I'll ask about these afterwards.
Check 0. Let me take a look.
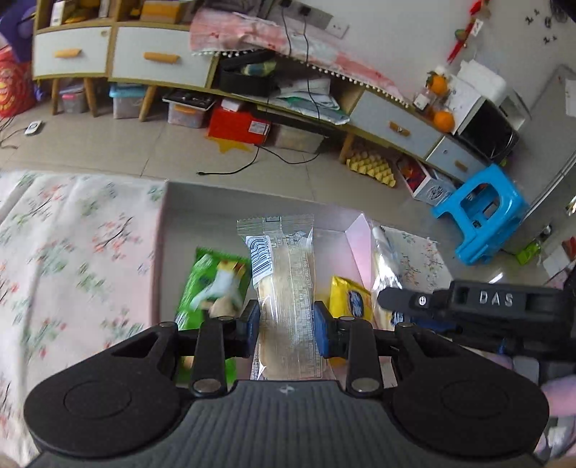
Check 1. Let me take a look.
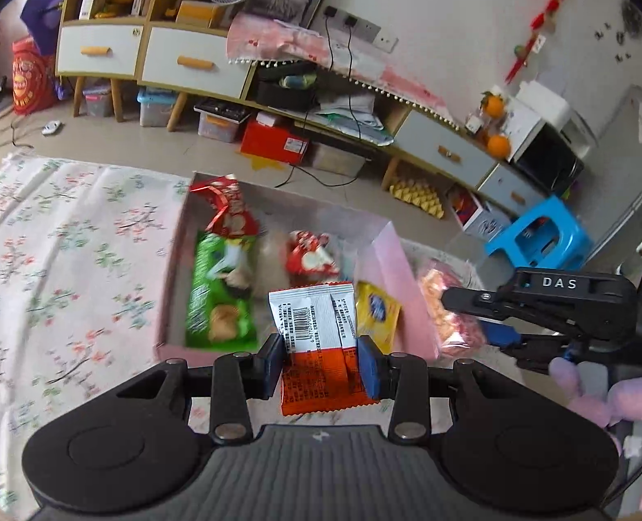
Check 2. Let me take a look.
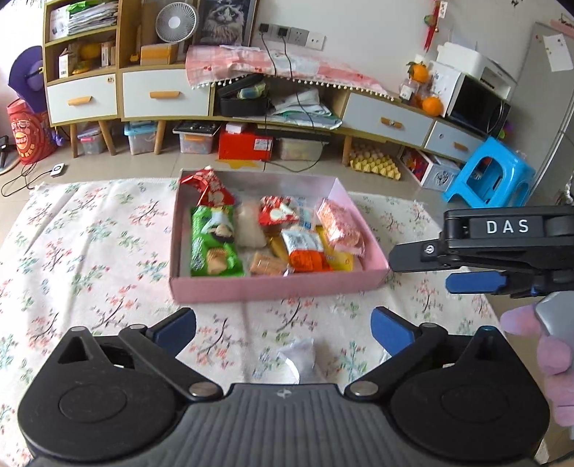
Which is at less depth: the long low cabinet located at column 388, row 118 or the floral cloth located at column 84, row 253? floral cloth
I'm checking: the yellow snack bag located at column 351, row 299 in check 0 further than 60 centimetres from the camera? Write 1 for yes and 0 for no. 0
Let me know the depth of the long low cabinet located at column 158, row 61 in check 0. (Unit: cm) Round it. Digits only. 65
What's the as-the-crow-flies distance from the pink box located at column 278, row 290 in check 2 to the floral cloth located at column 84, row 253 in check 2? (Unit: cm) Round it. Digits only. 25
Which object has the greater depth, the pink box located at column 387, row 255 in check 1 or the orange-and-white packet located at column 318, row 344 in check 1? pink box
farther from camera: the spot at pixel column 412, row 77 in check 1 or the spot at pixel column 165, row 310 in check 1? spot at pixel column 412, row 77 in check 1
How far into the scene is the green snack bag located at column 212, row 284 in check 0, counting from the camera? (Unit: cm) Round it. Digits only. 19
